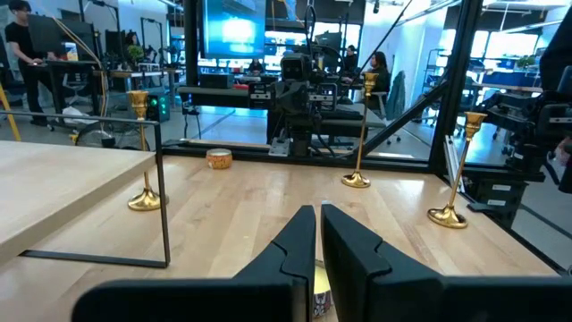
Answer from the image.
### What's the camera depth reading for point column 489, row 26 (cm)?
427.0 cm.

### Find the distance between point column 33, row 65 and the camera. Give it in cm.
279.3 cm.

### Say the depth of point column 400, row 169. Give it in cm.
76.6 cm.

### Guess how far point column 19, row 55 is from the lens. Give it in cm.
268.5 cm.

